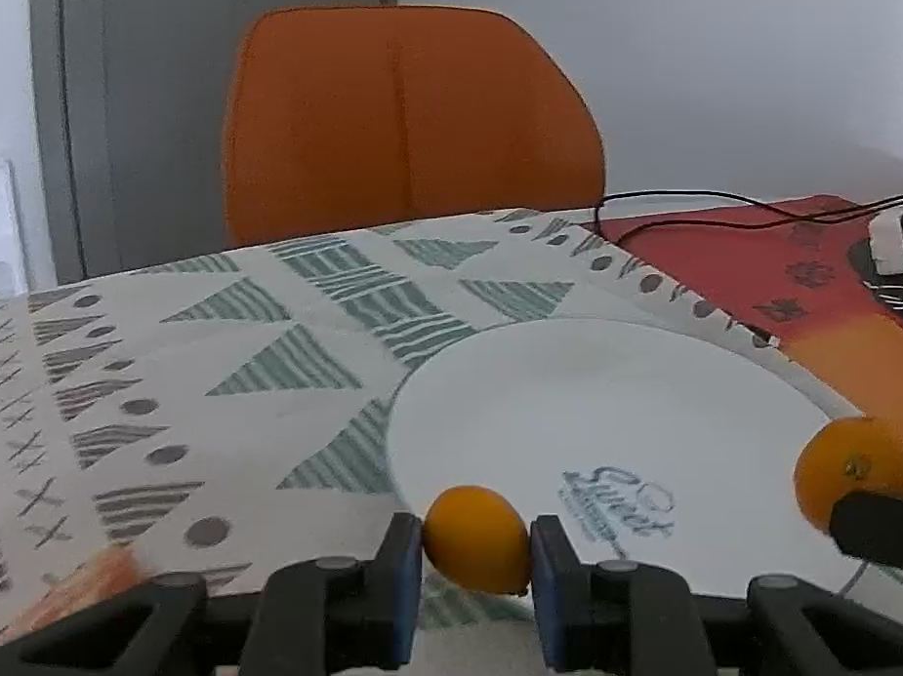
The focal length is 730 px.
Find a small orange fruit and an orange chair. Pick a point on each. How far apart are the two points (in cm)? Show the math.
Small orange fruit: pixel (475, 536), depth ≈ 13.7 cm
Orange chair: pixel (405, 120), depth ≈ 81.2 cm
Offset across the image ≈ 32.7 cm
Depth offset = 81.2 - 13.7 = 67.5 cm
Straight-line distance = sqrt(offset across the image^2 + depth offset^2) = sqrt(32.7^2 + 67.5^2) = 75.0 cm
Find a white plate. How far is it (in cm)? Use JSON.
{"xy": [586, 413], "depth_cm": 35.0}
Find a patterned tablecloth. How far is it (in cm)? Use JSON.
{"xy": [49, 413], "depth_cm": 31.7}
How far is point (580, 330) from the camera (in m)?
0.369
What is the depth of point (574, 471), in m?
0.322
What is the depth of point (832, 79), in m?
0.818
